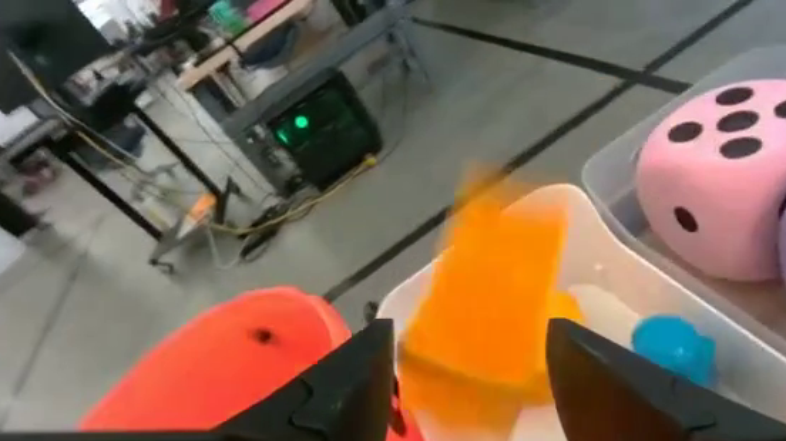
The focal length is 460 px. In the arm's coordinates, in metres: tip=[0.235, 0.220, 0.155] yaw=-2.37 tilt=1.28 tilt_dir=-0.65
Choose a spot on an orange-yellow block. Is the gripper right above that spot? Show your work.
Orange-yellow block: at (489, 300)
Spot straight below the gripper: (477, 340)
Gap right in the picture ≈ 0.005 m
Gap up in the picture ≈ 0.009 m
Picture right, in the arm's axes = (cos(yaw), sin(yaw)) = (cos(-2.37), sin(-2.37)) = (-0.717, -0.697)
Picture up, in the arm's axes = (-sin(yaw), cos(yaw)) = (0.697, -0.717)
Move = gap right * picture right + gap up * picture up = 0.005 * (-0.717, -0.697) + 0.009 * (0.697, -0.717) = (0.003, -0.010) m
Goal = tip + move = (0.235, 0.220) + (0.003, -0.010) = (0.238, 0.210) m
Length of the move = sqrt(0.003^2 + (-0.010)^2) = 0.010 m
Lined up (within 0.02 m)? 0.010 < 0.02, so yes
